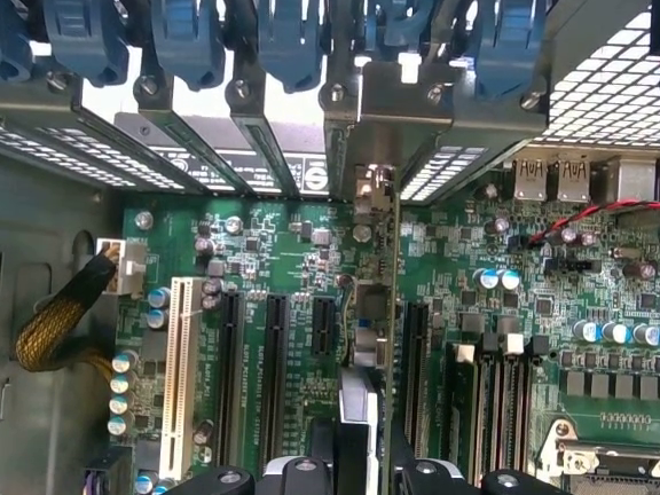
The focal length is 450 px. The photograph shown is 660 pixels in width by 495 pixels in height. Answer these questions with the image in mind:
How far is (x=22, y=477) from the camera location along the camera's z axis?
15.6cm

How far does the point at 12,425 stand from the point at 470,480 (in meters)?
0.18

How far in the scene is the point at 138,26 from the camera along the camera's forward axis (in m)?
0.09

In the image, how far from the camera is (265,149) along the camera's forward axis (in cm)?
12.7

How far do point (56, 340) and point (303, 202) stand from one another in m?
0.11

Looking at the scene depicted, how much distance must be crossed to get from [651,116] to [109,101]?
154 millimetres

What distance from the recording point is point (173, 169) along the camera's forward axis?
0.530 ft

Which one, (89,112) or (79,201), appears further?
(79,201)

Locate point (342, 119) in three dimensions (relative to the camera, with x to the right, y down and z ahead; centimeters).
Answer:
(0.3, -2.8, 9.9)

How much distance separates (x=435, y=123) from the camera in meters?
0.10

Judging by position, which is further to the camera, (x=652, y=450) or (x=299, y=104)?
(x=652, y=450)

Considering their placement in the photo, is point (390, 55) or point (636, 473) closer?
point (390, 55)

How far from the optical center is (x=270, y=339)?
0.661ft

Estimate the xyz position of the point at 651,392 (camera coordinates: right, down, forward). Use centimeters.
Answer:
(13.9, 6.3, 19.4)

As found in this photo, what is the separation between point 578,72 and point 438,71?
1.75 inches

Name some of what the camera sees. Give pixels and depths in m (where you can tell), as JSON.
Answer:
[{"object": "motherboard", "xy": [285, 256], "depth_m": 0.206}, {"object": "gpu", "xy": [374, 288]}]

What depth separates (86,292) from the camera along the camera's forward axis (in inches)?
5.78

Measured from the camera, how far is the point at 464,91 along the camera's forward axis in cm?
9.6
